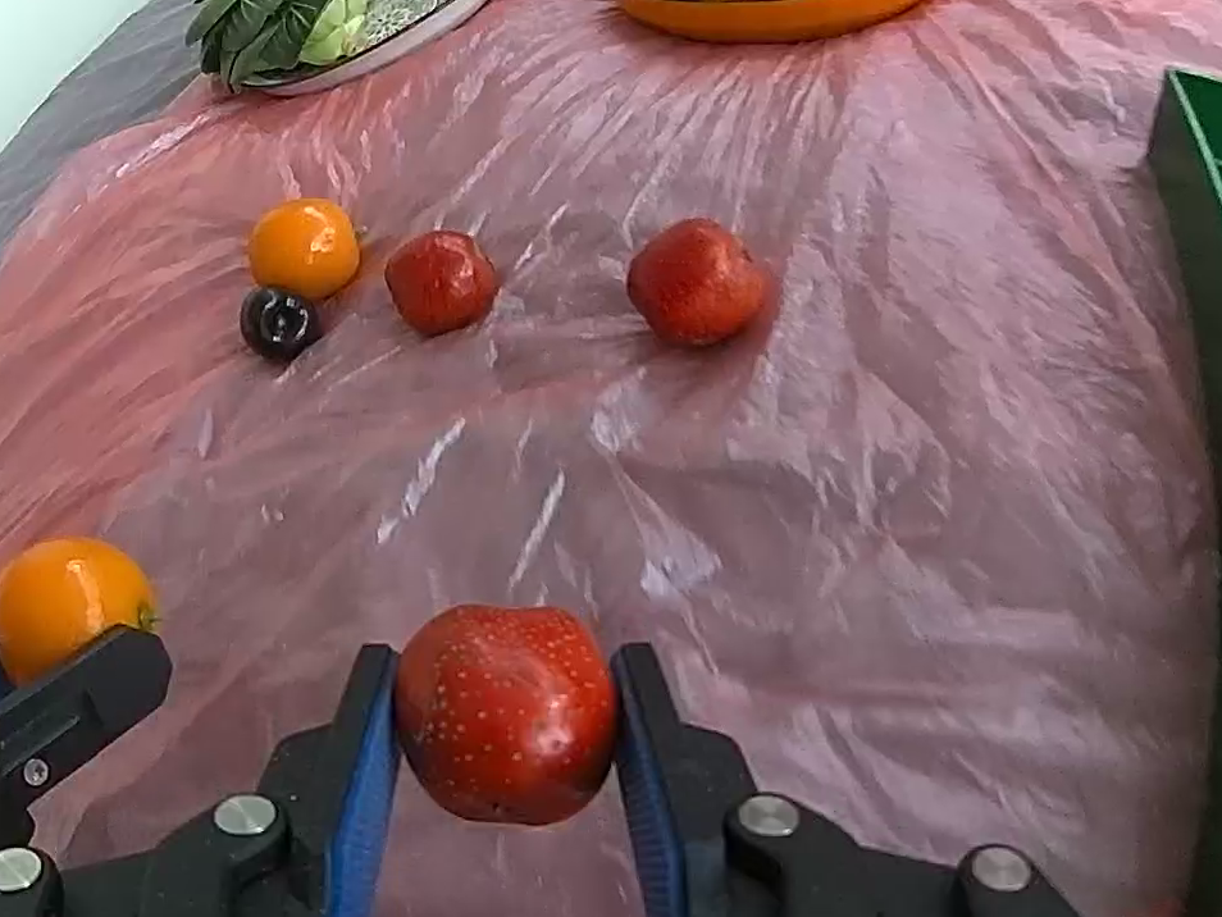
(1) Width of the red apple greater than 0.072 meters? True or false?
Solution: false
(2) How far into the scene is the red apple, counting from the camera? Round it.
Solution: about 0.10 meters
